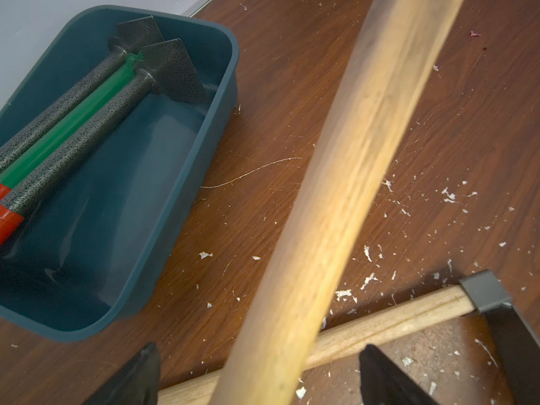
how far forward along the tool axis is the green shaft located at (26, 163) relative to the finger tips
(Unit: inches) About 7.0 in, forward only.
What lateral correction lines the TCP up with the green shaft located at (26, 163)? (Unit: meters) 0.243 m left.
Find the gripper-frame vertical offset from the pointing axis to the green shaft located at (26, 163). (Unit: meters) Move the gripper 0.030 m up.
